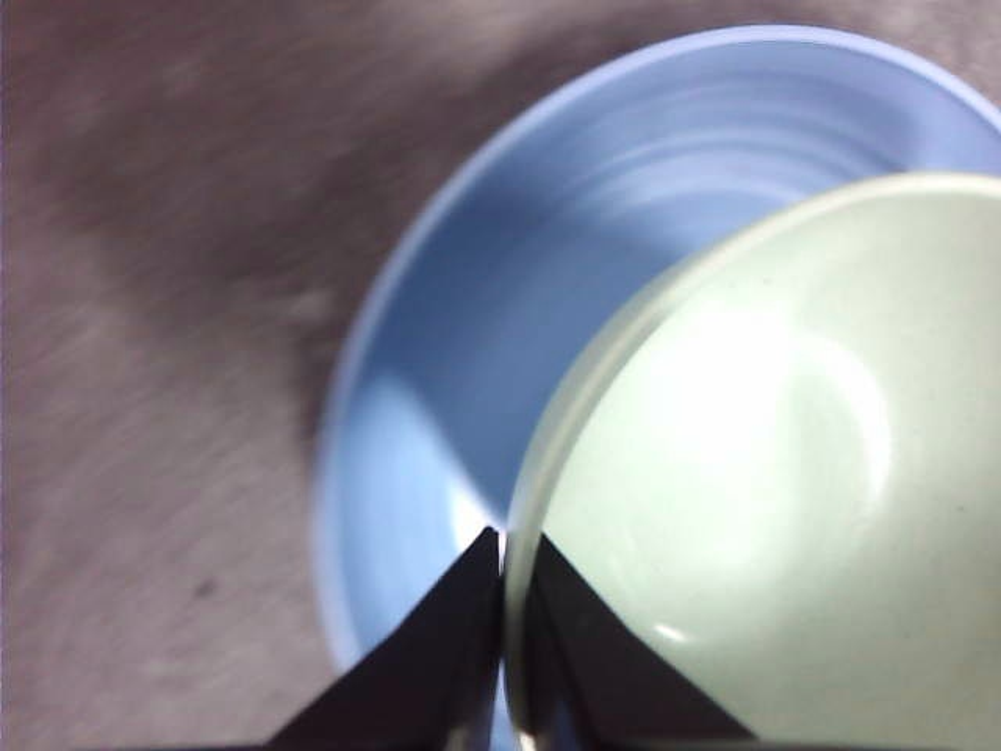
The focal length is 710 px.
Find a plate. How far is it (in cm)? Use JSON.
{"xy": [452, 344], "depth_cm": 16.2}
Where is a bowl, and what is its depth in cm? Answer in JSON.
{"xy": [751, 501], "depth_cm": 17.0}
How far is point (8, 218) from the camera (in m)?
0.146
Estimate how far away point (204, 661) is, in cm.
16.9
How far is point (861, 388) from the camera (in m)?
0.164
